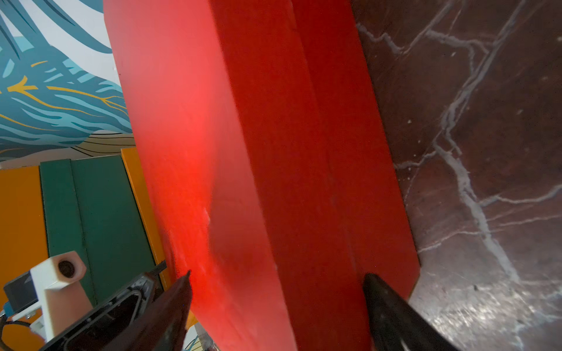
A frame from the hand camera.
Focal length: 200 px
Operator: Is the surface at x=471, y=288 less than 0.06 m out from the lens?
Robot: Nope.
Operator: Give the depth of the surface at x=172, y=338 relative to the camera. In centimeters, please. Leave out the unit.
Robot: 8.2
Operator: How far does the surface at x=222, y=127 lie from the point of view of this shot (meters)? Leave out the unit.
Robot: 0.076
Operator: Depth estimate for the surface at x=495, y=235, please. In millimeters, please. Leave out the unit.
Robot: 112
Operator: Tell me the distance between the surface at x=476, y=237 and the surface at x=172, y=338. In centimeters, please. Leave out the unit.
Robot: 16.9
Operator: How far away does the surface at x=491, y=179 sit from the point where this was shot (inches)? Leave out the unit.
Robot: 4.3
